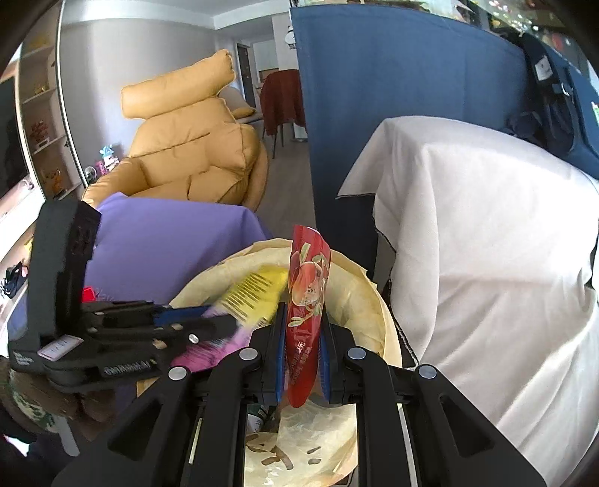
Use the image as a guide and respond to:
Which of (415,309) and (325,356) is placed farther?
(415,309)

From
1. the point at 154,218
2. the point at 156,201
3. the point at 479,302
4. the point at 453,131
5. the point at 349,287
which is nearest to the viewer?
the point at 349,287

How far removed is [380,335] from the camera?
0.540 ft

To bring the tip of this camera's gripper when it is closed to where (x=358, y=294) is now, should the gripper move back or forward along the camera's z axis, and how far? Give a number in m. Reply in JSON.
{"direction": "forward", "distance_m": 0.067}

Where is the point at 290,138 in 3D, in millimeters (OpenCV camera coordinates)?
(-120, -1496, 2774)

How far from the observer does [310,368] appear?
0.300 feet

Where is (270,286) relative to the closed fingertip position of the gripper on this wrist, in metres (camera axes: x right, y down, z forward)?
(-0.025, -0.009, 0.060)

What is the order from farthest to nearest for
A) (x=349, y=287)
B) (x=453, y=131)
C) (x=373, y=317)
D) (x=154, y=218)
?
(x=154, y=218) → (x=453, y=131) → (x=349, y=287) → (x=373, y=317)

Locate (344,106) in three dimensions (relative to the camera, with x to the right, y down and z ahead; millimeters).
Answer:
(92, -301, 405)

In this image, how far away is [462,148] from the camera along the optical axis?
0.200m

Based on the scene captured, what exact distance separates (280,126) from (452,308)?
2.644 meters

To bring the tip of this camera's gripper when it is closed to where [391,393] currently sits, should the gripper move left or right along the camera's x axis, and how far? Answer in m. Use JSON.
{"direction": "right", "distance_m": 0.025}

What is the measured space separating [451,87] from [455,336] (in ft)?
1.577

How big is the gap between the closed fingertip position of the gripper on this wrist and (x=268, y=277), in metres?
0.073

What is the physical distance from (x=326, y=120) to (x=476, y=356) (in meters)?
0.498

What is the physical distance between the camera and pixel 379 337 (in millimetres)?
164

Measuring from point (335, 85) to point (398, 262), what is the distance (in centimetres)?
37.1

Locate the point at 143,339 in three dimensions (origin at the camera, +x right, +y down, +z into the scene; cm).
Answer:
(-8.9, 4.9, 10.2)

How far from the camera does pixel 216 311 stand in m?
0.172

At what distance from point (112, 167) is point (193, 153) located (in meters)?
1.677

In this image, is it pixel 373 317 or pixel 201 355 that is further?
pixel 373 317

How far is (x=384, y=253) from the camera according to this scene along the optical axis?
523 millimetres

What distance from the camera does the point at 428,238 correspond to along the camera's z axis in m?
0.231

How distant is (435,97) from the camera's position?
13.47 inches

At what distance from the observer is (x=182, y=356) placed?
0.399ft

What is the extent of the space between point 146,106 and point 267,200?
3.606 ft

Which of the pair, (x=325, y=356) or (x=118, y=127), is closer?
(x=325, y=356)
